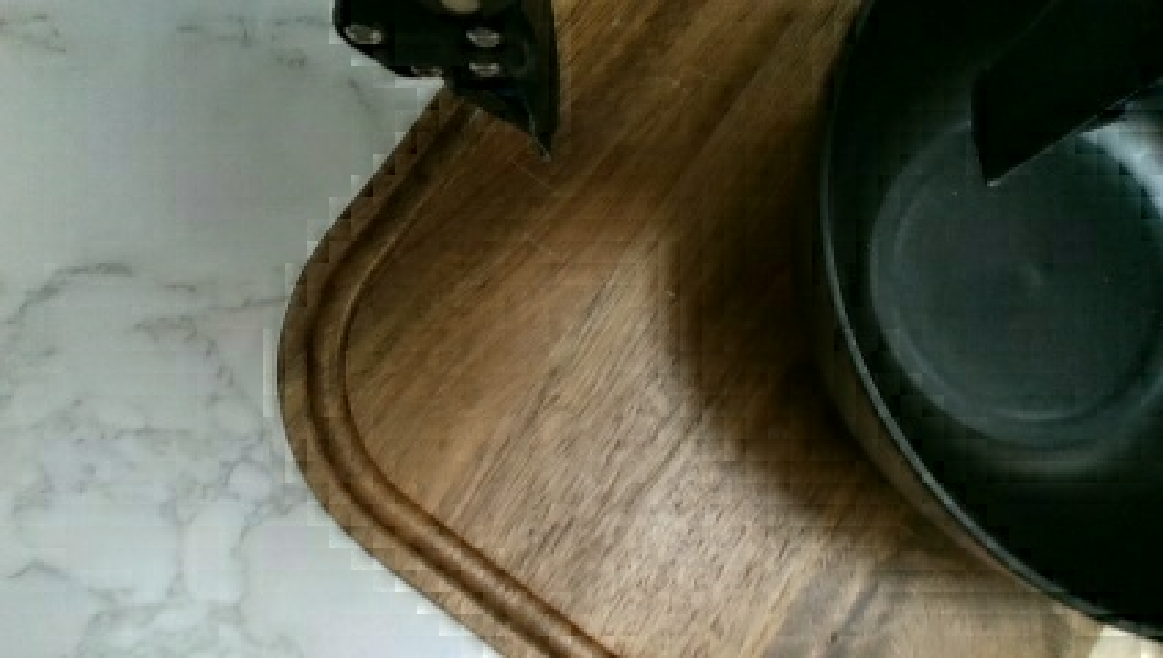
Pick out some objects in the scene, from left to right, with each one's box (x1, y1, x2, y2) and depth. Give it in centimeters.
- wooden cutting board: [280, 0, 1100, 658], 21.8 cm
- black pot: [804, 0, 1163, 639], 22.9 cm

